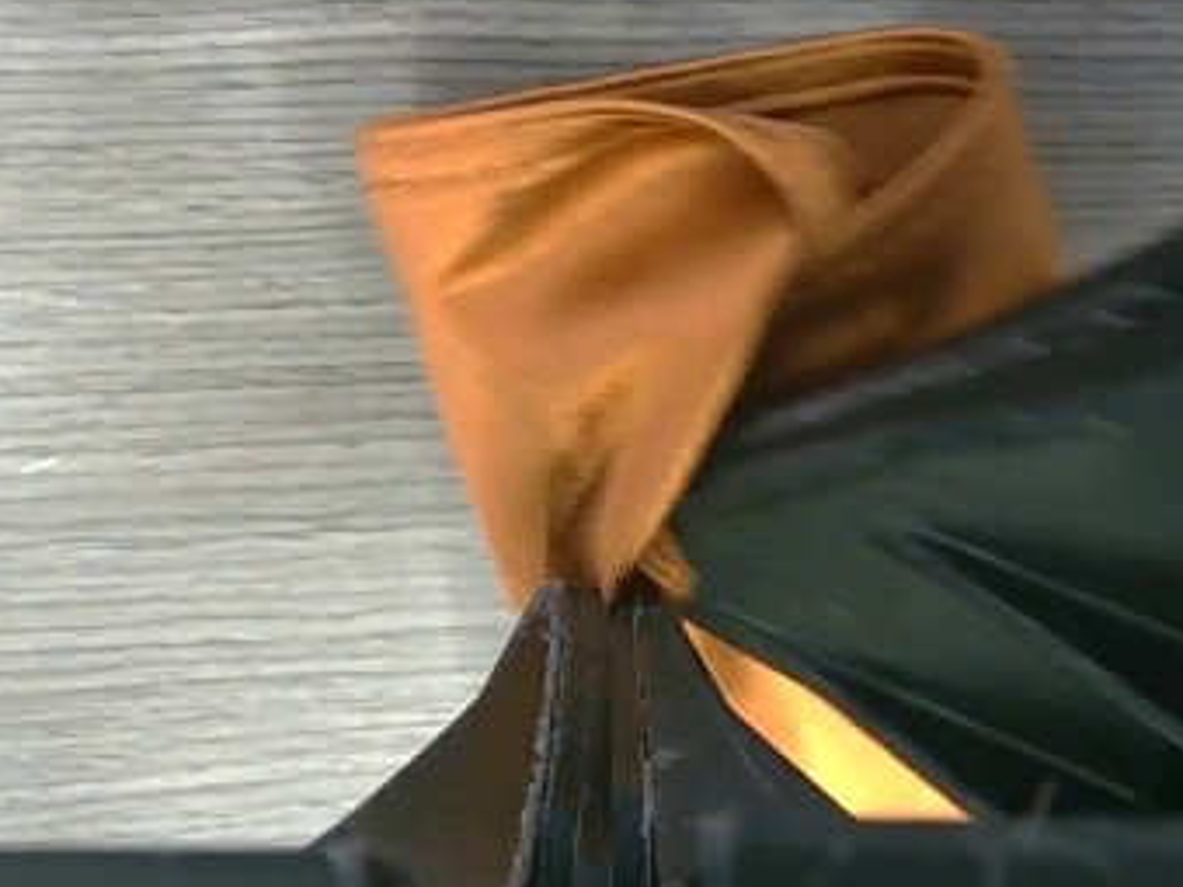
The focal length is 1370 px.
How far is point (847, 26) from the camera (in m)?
0.162
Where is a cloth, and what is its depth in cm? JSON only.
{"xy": [638, 255], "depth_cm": 14.5}
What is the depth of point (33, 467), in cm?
17.1
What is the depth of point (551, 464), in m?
0.148
